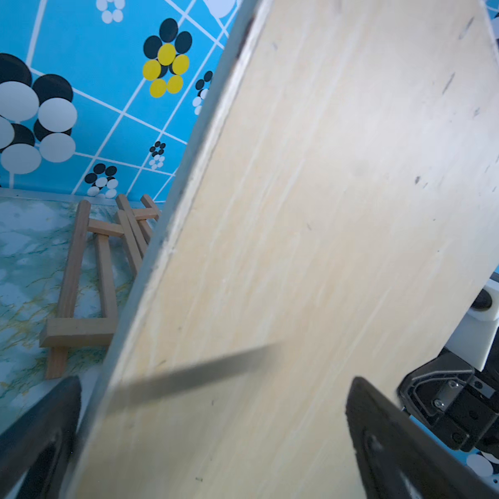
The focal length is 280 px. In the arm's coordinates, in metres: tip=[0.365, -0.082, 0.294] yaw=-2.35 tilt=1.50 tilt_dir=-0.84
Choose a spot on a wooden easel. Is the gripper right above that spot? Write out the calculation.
Wooden easel: pixel (66, 333)
Going straight down, the gripper lands at: (206, 394)
Gap right in the image ~ -0.032 m
Gap up in the image ~ 0.162 m
Image right, in the arm's axes = (cos(yaw), sin(yaw)) = (cos(-2.35), sin(-2.35)) = (-0.703, -0.711)
Image up, in the arm's axes = (-sin(yaw), cos(yaw)) = (0.711, -0.703)
Move = gap right * image right + gap up * image up = -0.032 * (-0.703, -0.711) + 0.162 * (0.711, -0.703) = (0.138, -0.091) m
Target = tip + move = (0.365, -0.082) + (0.138, -0.091) = (0.503, -0.173) m
Length of the move = sqrt(0.138**2 + (-0.091)**2) = 0.165 m
Lined up (within 0.02 m)? 0.165 >= 0.02, so no
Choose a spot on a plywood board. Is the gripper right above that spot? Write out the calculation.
Plywood board: pixel (354, 194)
Going straight down, the gripper lands at: (206, 394)
Gap right in the image ~ 0.014 m
Gap up in the image ~ 0.042 m
Image right, in the arm's axes = (cos(yaw), sin(yaw)) = (cos(-2.35), sin(-2.35)) = (-0.703, -0.711)
Image up, in the arm's axes = (-sin(yaw), cos(yaw)) = (0.711, -0.703)
Move = gap right * image right + gap up * image up = 0.014 * (-0.703, -0.711) + 0.042 * (0.711, -0.703) = (0.020, -0.039) m
Target = tip + move = (0.365, -0.082) + (0.020, -0.039) = (0.385, -0.121) m
Length of the move = sqrt(0.020**2 + (-0.039)**2) = 0.044 m
Lined up (within 0.02 m)? 0.044 >= 0.02, so no
